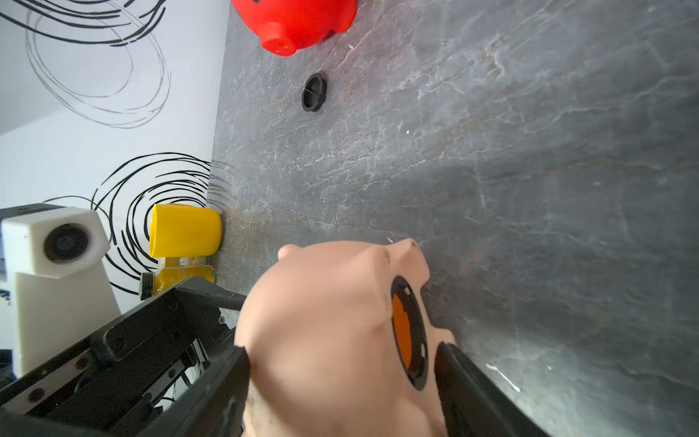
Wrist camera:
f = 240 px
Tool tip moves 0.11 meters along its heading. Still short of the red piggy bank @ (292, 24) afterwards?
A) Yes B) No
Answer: A)
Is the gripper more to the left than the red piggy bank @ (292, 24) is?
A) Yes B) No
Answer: B)
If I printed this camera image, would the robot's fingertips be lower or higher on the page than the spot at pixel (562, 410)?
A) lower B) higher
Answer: B)
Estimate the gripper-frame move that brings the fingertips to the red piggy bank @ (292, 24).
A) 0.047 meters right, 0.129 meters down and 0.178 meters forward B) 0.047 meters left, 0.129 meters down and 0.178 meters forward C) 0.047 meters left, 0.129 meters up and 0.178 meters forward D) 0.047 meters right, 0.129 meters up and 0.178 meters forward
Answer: C)
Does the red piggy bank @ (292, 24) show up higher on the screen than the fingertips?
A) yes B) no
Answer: A)
